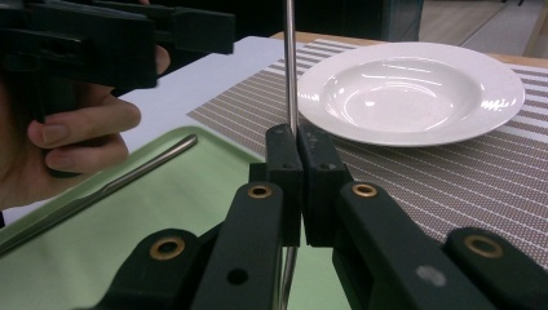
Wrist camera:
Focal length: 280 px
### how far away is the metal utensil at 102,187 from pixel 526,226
355 mm.

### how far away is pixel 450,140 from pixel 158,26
218 mm.

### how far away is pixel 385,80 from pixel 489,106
123 mm.

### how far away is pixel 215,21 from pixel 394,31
1798 mm.

